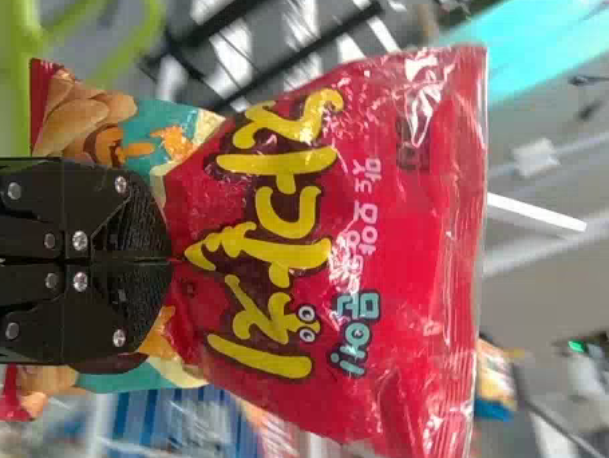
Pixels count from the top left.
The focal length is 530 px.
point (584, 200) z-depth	1.55m.
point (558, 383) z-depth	5.53m.
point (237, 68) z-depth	2.72m.
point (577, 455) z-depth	6.29m.
